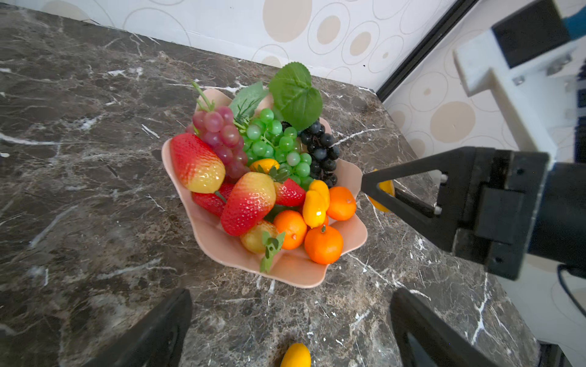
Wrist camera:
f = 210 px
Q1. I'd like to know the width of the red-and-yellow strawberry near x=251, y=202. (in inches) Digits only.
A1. 1.4

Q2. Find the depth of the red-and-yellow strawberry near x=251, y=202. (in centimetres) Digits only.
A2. 18.1

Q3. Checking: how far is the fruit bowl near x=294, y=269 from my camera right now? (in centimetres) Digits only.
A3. 20.7

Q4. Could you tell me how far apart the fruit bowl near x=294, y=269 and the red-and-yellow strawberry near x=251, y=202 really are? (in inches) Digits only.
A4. 3.2

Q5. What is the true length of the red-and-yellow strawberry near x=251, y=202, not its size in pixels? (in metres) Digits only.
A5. 0.059

